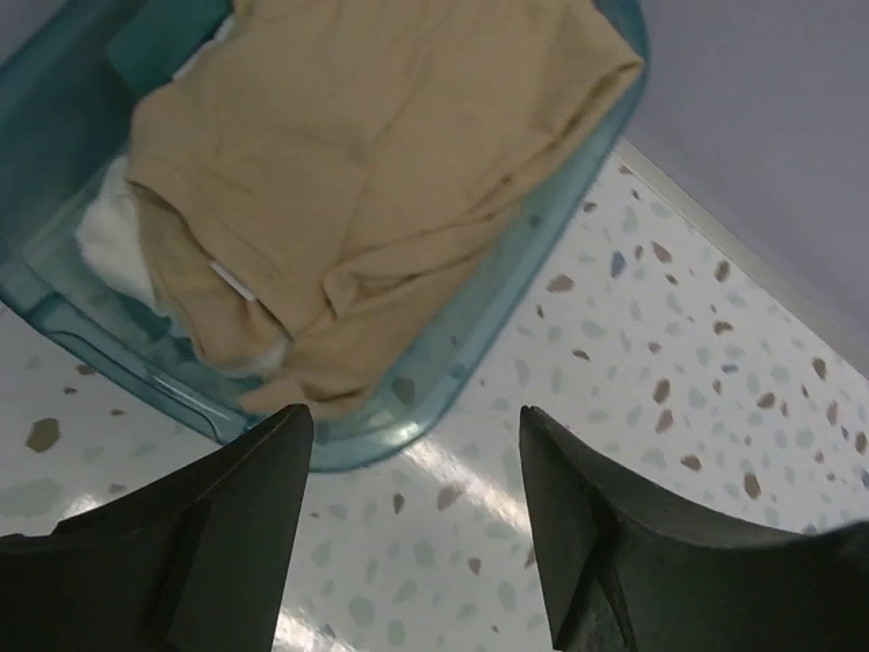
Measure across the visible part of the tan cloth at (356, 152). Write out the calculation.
Physical size ≈ 18.6 cm
Endpoints: (227, 41), (480, 258)
Size in the image = √((480 - 227)² + (258 - 41)²) = 333 px
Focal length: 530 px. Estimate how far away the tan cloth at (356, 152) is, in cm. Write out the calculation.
Depth = focal length · physical size / size in the image = 530 · 18.6 / 333 = 29.6 cm
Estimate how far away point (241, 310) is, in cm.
28.7
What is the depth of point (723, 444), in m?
0.417
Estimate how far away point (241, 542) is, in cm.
9.5
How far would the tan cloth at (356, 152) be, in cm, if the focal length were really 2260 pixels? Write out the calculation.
Depth = focal length · physical size / size in the image = 2260 · 18.6 / 333 = 126.2 cm
